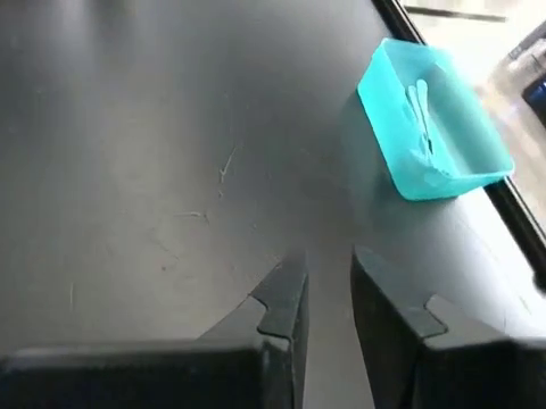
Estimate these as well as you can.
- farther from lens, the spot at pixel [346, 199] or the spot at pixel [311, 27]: spot at pixel [311, 27]
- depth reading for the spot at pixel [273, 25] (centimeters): 45.8
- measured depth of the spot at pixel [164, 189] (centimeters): 30.8
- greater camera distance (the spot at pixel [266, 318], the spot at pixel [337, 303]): spot at pixel [337, 303]
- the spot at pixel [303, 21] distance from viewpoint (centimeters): 48.4
